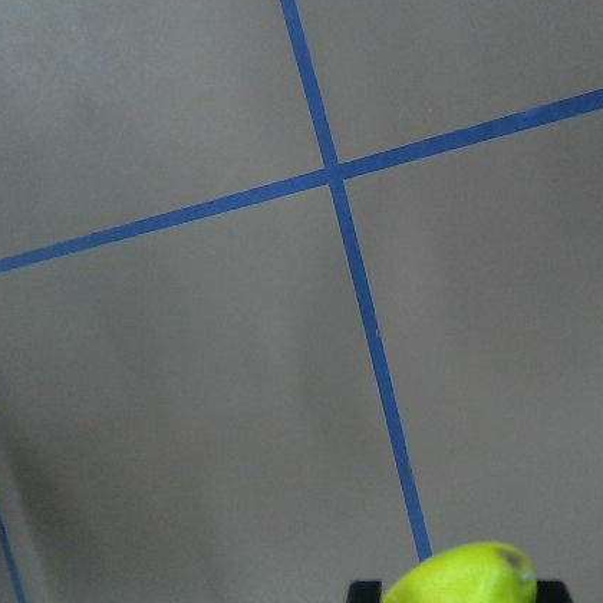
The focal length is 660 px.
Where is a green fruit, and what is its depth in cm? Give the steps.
Location: (474, 573)
Edge pixels: (409, 572), (533, 572)
Size in the image = 533 - 409 = 124 px
Real size ~ 2.8 cm
Depth = focal length * real size / size in the image = 660 * 2.8 / 124 = 14.9 cm
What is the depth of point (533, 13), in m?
0.355
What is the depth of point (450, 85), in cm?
37.7
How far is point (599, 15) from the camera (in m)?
0.343
